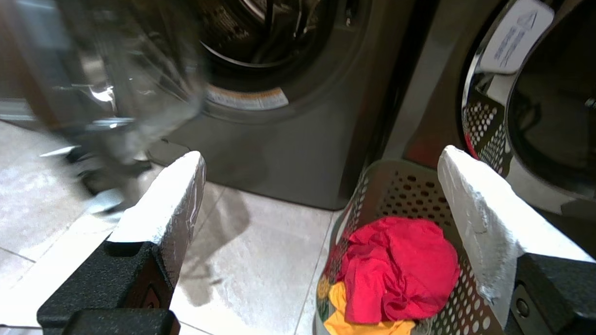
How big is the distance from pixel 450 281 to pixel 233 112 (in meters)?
0.587

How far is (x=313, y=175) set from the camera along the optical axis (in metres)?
0.806

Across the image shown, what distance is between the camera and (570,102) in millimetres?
470

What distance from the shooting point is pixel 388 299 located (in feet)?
2.016

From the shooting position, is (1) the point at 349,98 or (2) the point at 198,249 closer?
(1) the point at 349,98

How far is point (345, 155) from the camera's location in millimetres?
734

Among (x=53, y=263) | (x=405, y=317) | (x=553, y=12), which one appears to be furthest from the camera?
(x=53, y=263)

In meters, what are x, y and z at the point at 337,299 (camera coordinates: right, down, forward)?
(0.085, 0.286, 0.685)

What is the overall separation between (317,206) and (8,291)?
0.773 meters

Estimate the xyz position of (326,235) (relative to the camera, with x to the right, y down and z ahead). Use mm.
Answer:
(78, 186, 865)

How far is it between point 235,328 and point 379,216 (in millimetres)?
424

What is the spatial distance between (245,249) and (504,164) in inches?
24.14

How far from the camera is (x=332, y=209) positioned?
2.957ft

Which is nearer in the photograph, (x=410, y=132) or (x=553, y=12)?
(x=553, y=12)

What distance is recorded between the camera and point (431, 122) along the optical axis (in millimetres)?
578

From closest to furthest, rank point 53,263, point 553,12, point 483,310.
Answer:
point 553,12 → point 483,310 → point 53,263

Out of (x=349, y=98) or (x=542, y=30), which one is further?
(x=349, y=98)

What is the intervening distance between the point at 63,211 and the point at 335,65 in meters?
0.833

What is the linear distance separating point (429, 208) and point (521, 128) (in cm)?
24.8

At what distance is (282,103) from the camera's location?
0.694 metres

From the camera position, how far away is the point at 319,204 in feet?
2.936

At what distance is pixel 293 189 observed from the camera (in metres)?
0.866

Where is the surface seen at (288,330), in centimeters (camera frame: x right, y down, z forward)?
(-2.2, 36.5, 70.4)
